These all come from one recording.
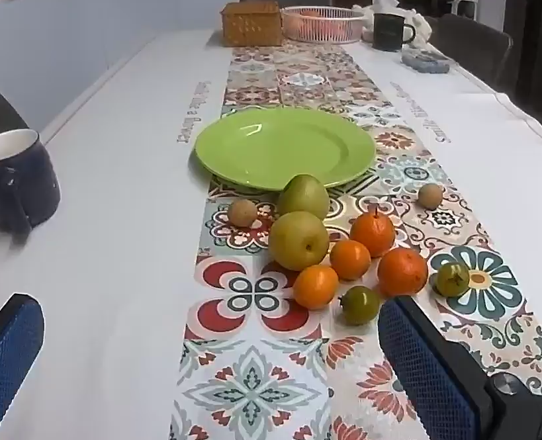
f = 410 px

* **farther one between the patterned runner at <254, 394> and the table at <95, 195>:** the table
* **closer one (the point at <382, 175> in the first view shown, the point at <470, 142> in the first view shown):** the point at <382, 175> in the first view shown
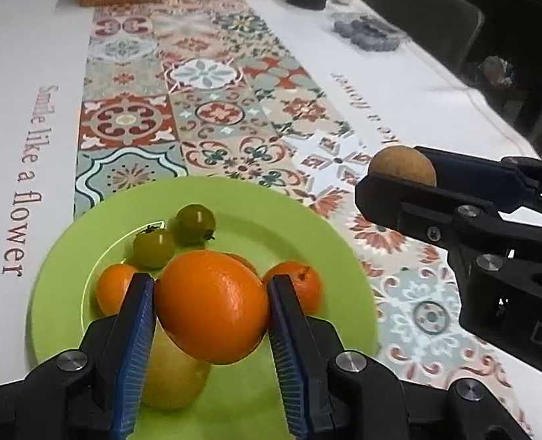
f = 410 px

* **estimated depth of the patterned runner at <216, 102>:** 0.436 meters
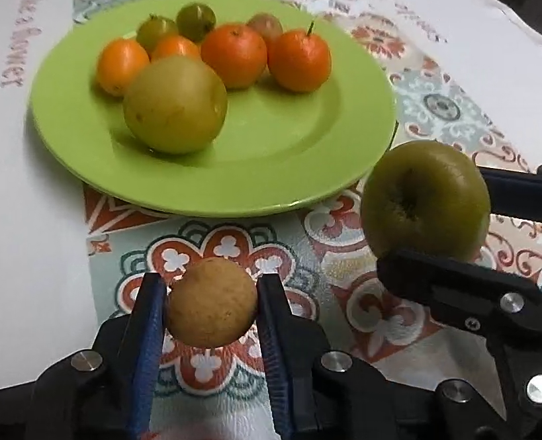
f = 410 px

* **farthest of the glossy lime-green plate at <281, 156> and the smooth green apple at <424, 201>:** the glossy lime-green plate
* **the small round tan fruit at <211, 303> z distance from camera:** 0.106 meters
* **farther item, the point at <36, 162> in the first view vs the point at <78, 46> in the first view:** the point at <78, 46> in the first view
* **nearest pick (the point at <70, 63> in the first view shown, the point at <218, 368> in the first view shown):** the point at <218, 368> in the first view shown
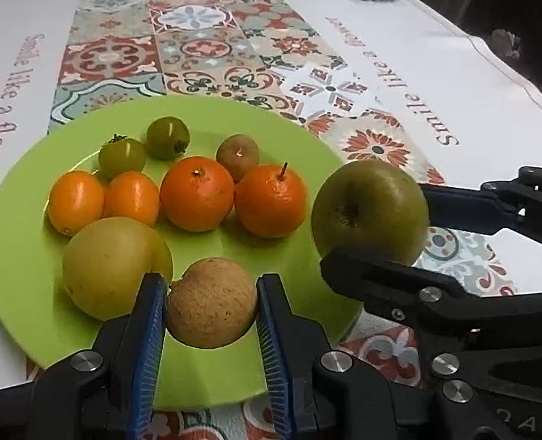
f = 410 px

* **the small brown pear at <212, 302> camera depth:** 0.106 meters
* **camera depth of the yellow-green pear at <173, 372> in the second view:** 0.187 meters
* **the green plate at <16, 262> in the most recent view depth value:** 0.179 meters
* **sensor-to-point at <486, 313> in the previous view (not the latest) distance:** 0.099 meters
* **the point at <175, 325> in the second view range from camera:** 0.105 meters
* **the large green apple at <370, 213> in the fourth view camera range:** 0.145 meters
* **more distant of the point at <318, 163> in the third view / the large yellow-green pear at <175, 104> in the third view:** the point at <318, 163> in the third view
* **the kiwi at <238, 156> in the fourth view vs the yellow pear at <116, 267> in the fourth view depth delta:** 0.081 meters
